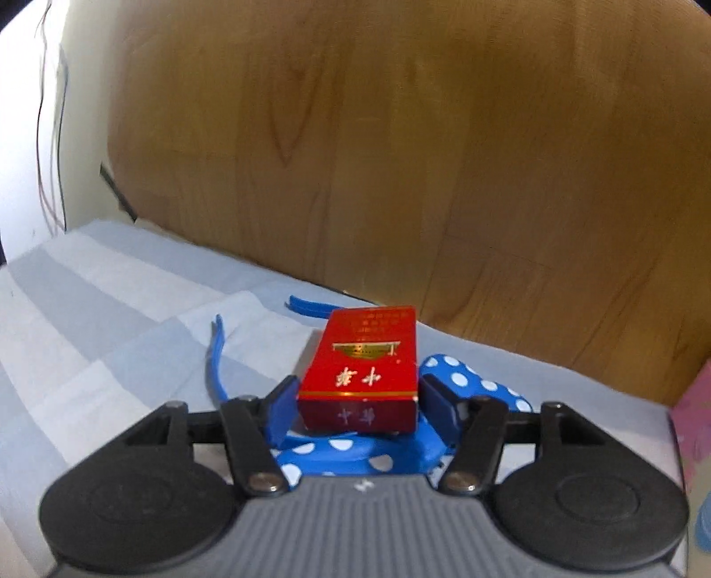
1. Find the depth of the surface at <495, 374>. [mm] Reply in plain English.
The depth of the surface at <495, 374> is 234 millimeters.
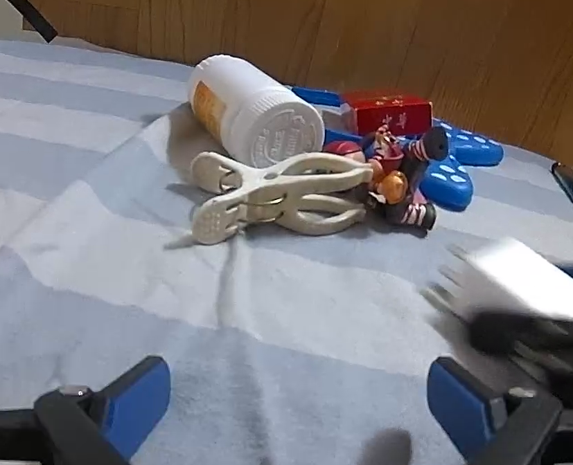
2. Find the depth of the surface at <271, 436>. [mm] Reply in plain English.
The depth of the surface at <271, 436> is 148 millimeters.
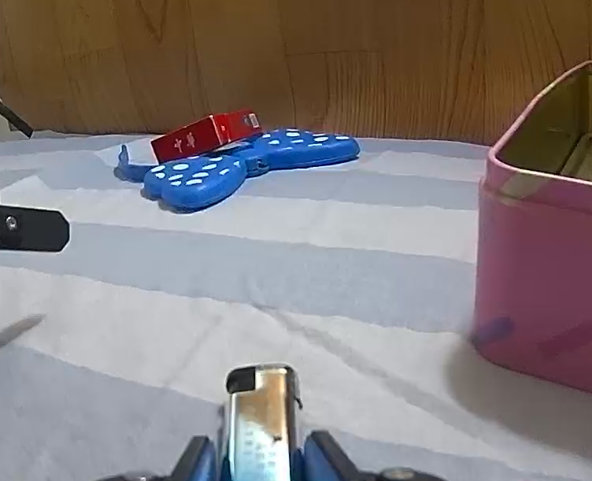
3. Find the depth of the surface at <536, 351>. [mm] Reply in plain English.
The depth of the surface at <536, 351> is 180 millimeters.
